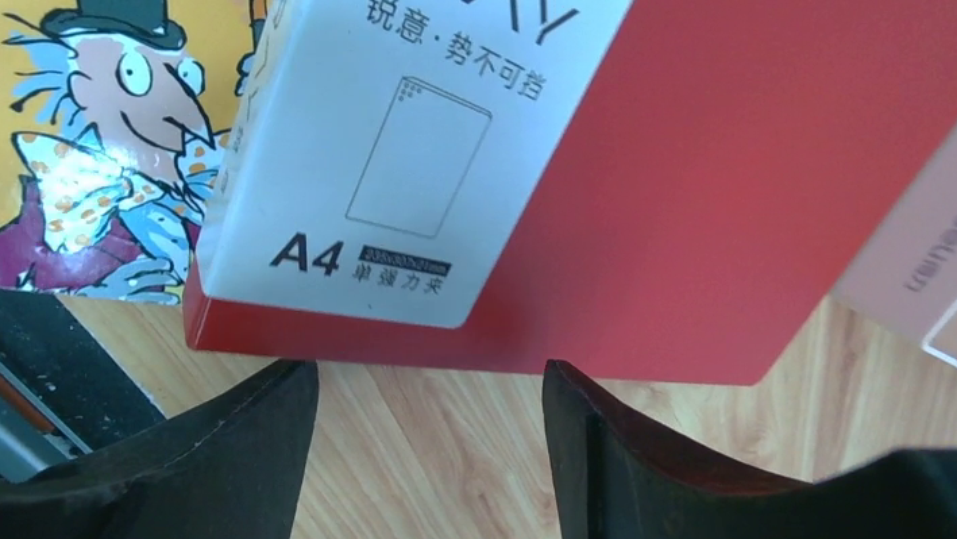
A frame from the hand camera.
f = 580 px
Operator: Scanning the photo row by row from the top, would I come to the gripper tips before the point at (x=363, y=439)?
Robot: yes
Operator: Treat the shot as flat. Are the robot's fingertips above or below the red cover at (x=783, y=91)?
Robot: below
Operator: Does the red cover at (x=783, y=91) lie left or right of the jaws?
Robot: right
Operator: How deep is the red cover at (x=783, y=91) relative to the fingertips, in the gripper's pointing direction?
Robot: 0.044 m
